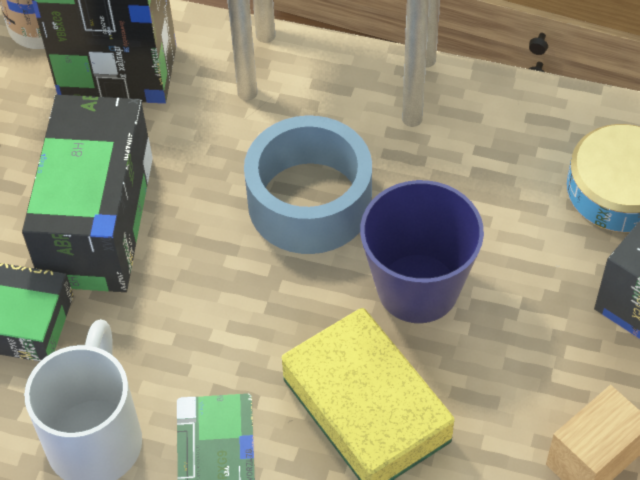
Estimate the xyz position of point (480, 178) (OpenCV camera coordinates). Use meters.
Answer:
(0.128, -0.049, 1.150)

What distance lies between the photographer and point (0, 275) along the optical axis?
106.9 centimetres

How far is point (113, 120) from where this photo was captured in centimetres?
109.3

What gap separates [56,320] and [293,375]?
184 mm

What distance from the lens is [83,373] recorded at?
1.008 meters

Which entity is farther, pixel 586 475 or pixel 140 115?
pixel 140 115

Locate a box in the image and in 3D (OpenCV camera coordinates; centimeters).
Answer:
(90, 191), at (-16.8, -3.5, 105.6)

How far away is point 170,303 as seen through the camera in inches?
42.96

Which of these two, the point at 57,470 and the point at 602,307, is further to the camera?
the point at 602,307

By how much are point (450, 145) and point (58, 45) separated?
0.323m

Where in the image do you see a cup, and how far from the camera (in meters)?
(420,247), 1.100 meters

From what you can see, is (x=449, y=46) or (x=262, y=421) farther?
(x=449, y=46)

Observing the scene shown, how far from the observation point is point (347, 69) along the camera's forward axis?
1.215 meters

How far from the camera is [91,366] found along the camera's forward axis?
100.0 cm

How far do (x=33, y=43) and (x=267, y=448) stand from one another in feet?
1.407

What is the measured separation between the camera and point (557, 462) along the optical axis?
0.993 meters

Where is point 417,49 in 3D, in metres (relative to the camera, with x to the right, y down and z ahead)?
(0.074, -0.145, 1.101)

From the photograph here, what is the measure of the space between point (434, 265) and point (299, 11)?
3.916 ft

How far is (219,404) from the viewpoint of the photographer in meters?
1.042
